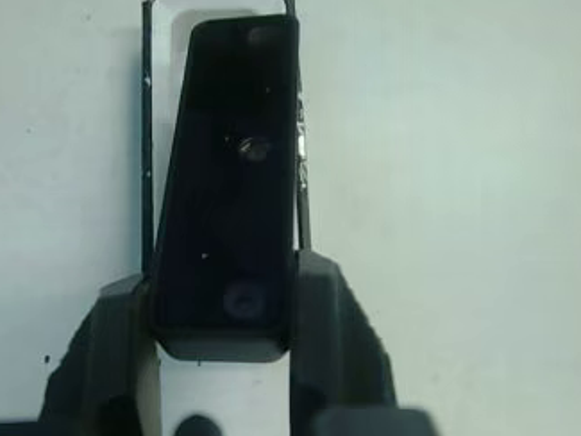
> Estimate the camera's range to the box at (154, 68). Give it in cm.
Estimated at 17.0 cm.
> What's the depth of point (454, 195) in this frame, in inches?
Approximately 7.8 in.
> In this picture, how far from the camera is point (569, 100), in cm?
Around 21.6 cm.
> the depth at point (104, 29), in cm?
Somewhere near 20.0 cm.
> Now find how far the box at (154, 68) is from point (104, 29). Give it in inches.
The distance is about 1.8 in.
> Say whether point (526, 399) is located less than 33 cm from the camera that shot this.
yes
